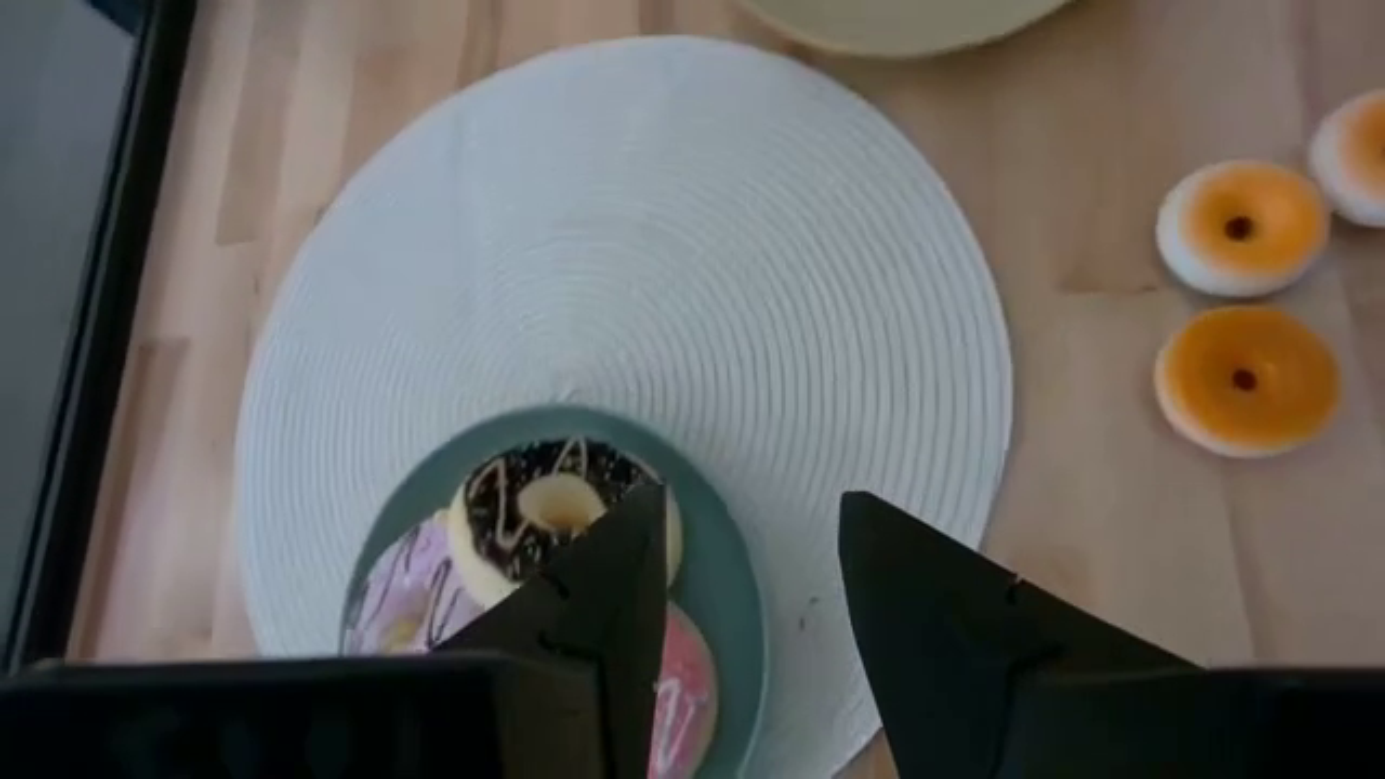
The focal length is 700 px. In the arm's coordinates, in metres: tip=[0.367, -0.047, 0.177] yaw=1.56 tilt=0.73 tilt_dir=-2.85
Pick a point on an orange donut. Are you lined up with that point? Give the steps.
Orange donut: at (1247, 386)
Going straight down, the gripper lands at: (844, 589)
Offset right in the image ≈ 0.137 m
Offset up in the image ≈ 0.060 m
Image right, in the arm's axes = (cos(yaw), sin(yaw)) = (cos(1.56), sin(1.56)) = (0.011, 1.000)
Image up, in the arm's axes = (-sin(yaw), cos(yaw)) = (-1.000, 0.011)
Move = offset right × image right + offset up × image up = 0.137 × (0.011, 1.000) + 0.060 × (-1.000, 0.011) = (-0.058, 0.138) m
Goal = tip + move = (0.367, -0.047) + (-0.058, 0.138) = (0.309, 0.091) m
Length of the move = √((-0.058)² + 0.138²) = 0.150 m
Lined up (within 0.02 m)? 0.150 ≥ 0.02, so no
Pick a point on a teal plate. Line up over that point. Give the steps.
Teal plate: at (715, 591)
Going straight down, the gripper lands at: (844, 589)
Offset right in the image ≈ -0.048 m
Offset up in the image ≈ -0.001 m
Image right, in the arm's axes = (cos(yaw), sin(yaw)) = (cos(1.56), sin(1.56)) = (0.011, 1.000)
Image up, in the arm's axes = (-sin(yaw), cos(yaw)) = (-1.000, 0.011)
Move = offset right × image right + offset up × image up = -0.048 × (0.011, 1.000) + (-0.001) × (-1.000, 0.011) = (0.000, -0.048) m
Goal = tip + move = (0.367, -0.047) + (0.000, -0.048) = (0.367, -0.095) m
Length of the move = √(0.000² + (-0.048)²) = 0.048 m
Already lined up (within 0.02 m)? 0.048 ≥ 0.02, so no
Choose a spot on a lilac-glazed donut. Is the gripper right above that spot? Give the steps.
Lilac-glazed donut: at (416, 606)
Going straight down, the gripper lands at: (844, 589)
Offset right in the image ≈ -0.156 m
Offset up in the image ≈ -0.007 m
Image right, in the arm's axes = (cos(yaw), sin(yaw)) = (cos(1.56), sin(1.56)) = (0.011, 1.000)
Image up, in the arm's axes = (-sin(yaw), cos(yaw)) = (-1.000, 0.011)
Move = offset right × image right + offset up × image up = -0.156 × (0.011, 1.000) + (-0.007) × (-1.000, 0.011) = (0.005, -0.156) m
Goal = tip + move = (0.367, -0.047) + (0.005, -0.156) = (0.372, -0.203) m
Length of the move = √(0.005² + (-0.156)²) = 0.156 m
Lined up (within 0.02 m)? 0.156 ≥ 0.02, so no
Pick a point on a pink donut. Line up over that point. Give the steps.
Pink donut: at (684, 693)
Going straight down, the gripper lands at: (844, 589)
Offset right in the image ≈ -0.056 m
Offset up in the image ≈ -0.036 m
Image right, in the arm's axes = (cos(yaw), sin(yaw)) = (cos(1.56), sin(1.56)) = (0.011, 1.000)
Image up, in the arm's axes = (-sin(yaw), cos(yaw)) = (-1.000, 0.011)
Move = offset right × image right + offset up × image up = -0.056 × (0.011, 1.000) + (-0.036) × (-1.000, 0.011) = (0.035, -0.056) m
Goal = tip + move = (0.367, -0.047) + (0.035, -0.056) = (0.402, -0.103) m
Length of the move = √(0.035² + (-0.056)²) = 0.066 m
Already lined up (within 0.02 m)? 0.066 ≥ 0.02, so no
